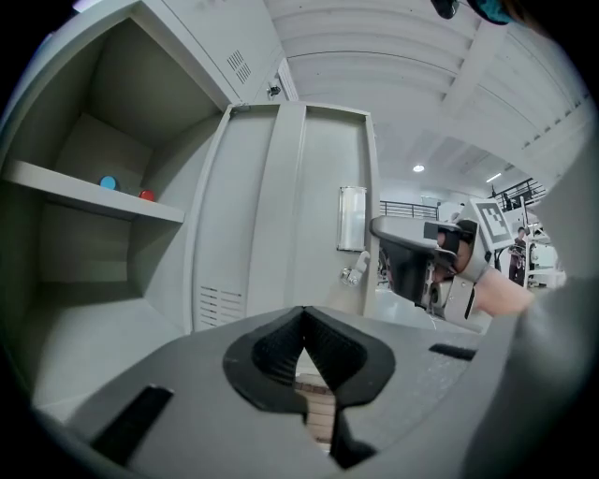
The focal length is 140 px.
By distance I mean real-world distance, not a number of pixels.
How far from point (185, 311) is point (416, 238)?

They're about 12.2 inches apart.

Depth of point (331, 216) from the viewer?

About 7.4 inches.

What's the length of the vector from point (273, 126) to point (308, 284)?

Just about 9.8 inches.

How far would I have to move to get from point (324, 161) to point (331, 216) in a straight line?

Somewhere around 3.5 inches.

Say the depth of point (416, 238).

Approximately 4.9 inches.

